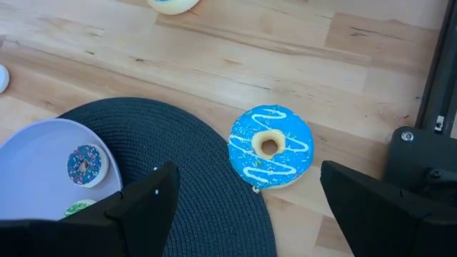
**Determine the left-right offset of the blue sprinkled donut located at (x=88, y=163) from the fingertips. Use metres.**
left: 0.169 m

**If the end effector travels 0.33 m straight along where it's pointed, does it stop short of the blue sprinkled donut located at (x=88, y=163)?**
no

